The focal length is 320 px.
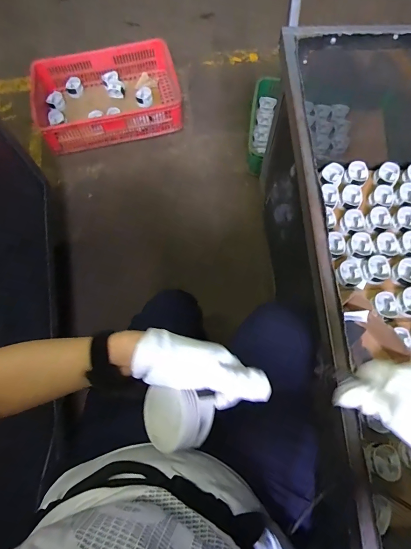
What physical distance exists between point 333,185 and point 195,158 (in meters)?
0.611

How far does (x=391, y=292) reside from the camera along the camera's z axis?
93.3 cm

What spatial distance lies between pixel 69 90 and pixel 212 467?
65.02 inches

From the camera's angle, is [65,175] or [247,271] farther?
[247,271]

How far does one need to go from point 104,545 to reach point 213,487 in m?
0.189

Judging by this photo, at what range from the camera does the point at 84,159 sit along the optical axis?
4.426 feet

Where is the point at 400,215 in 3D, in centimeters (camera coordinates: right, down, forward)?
(61.3, -18.5, 101.5)

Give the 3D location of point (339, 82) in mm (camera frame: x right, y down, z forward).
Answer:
(574, -822, 1378)

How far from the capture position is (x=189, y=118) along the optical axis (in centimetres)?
150.3

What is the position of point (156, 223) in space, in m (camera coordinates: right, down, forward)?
(-0.189, -0.198, 1.249)

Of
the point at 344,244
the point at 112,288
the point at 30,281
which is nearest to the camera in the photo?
the point at 30,281

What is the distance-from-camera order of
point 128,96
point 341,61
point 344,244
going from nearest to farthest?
point 344,244 < point 341,61 < point 128,96

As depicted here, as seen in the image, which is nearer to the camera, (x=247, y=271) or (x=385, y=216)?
(x=385, y=216)

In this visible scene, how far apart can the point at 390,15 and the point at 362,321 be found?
1718mm

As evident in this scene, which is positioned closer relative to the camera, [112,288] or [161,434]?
[161,434]

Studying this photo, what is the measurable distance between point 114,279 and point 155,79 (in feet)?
3.271

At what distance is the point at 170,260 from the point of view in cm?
135.5

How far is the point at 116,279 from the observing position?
1222 mm

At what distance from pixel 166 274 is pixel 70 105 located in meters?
0.923

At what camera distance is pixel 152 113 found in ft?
4.453

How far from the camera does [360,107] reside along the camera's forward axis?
1370mm

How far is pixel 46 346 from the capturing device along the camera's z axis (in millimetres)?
363

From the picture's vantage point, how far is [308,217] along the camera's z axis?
57.3 centimetres
